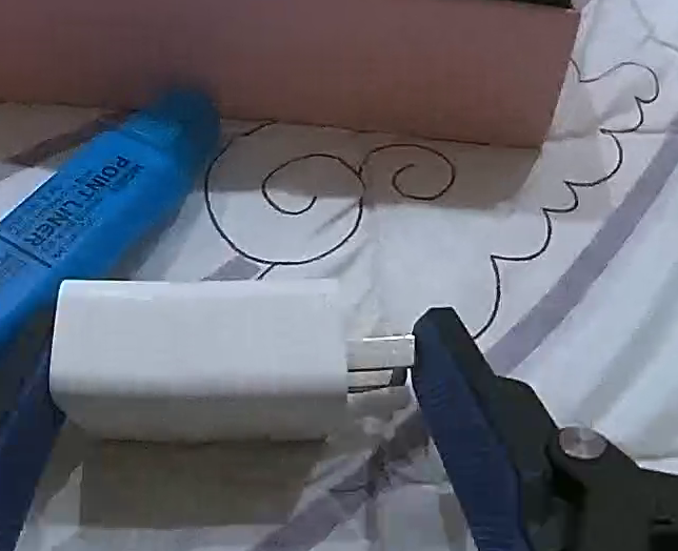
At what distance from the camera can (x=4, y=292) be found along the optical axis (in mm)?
111

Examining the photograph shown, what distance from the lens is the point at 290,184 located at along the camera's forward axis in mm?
161

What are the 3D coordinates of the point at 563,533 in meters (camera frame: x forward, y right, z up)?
(0.074, 0.029, -0.033)

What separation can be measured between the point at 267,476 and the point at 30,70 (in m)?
0.132

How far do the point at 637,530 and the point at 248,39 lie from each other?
135 mm

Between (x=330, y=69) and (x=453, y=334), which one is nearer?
(x=453, y=334)

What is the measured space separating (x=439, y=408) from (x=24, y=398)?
6.5 cm

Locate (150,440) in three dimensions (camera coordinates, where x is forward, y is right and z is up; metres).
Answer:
(0.116, -0.034, -0.032)

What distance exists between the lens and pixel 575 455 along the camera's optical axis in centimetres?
8.1

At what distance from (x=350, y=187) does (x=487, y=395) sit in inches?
3.19

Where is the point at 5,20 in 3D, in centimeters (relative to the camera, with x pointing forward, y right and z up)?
(15.2, -9.1, 6.9)

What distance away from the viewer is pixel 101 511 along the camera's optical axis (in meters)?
0.117

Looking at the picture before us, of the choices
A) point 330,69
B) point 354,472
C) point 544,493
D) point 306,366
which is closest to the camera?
point 544,493

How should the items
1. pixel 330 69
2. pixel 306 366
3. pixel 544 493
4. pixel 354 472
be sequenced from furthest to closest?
pixel 330 69 > pixel 354 472 > pixel 306 366 > pixel 544 493

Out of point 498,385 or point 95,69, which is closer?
point 498,385

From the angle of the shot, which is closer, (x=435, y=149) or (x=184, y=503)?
(x=184, y=503)

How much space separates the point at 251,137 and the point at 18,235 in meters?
0.071

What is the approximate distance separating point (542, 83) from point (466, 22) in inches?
1.06

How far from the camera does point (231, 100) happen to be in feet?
0.552

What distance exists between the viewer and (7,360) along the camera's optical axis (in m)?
0.092

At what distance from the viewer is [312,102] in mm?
166

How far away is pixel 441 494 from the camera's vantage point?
0.121 metres

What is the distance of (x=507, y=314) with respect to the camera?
0.463 feet
